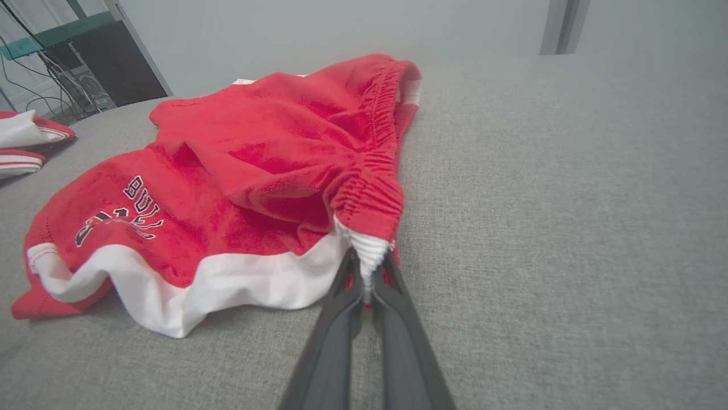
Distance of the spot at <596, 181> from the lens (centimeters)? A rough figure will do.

about 15cm

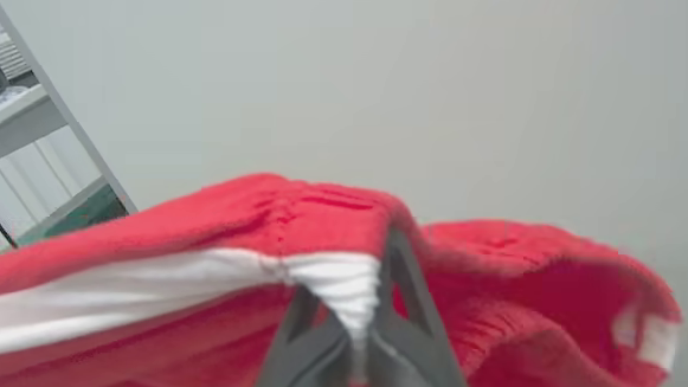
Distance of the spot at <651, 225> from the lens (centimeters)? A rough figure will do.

about 48cm

